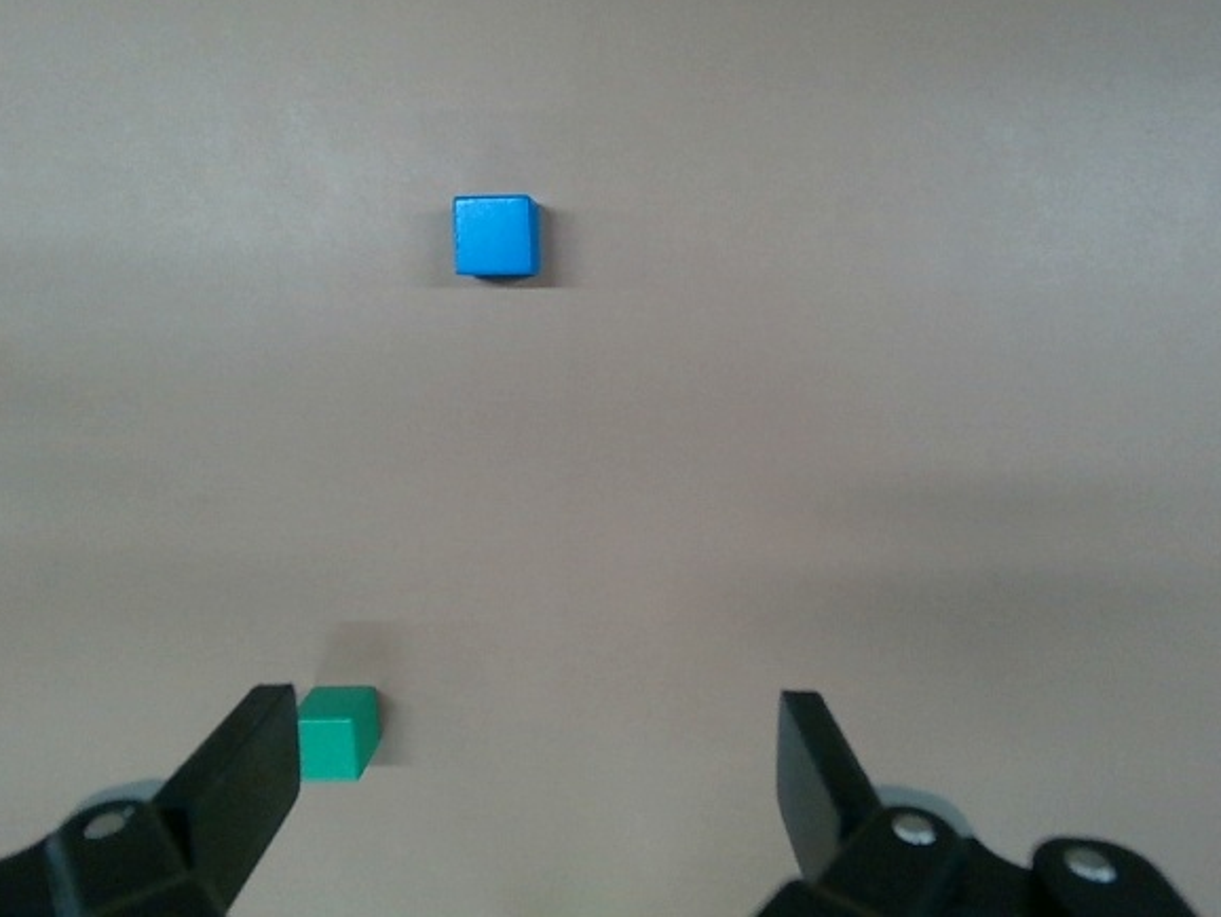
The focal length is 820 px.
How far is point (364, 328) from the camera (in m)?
0.58
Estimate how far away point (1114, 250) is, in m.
0.56
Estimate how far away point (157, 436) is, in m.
0.60
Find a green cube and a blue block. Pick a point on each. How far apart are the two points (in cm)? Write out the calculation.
Green cube: pixel (339, 717), depth ≈ 58.3 cm
Blue block: pixel (495, 225), depth ≈ 52.0 cm
Offset across the image ≈ 35.8 cm
Depth offset = 58.3 - 52.0 = 6.3 cm
Straight-line distance = √(offset across the image² + depth offset²) = √(35.8² + 6.3²) = 36.4 cm
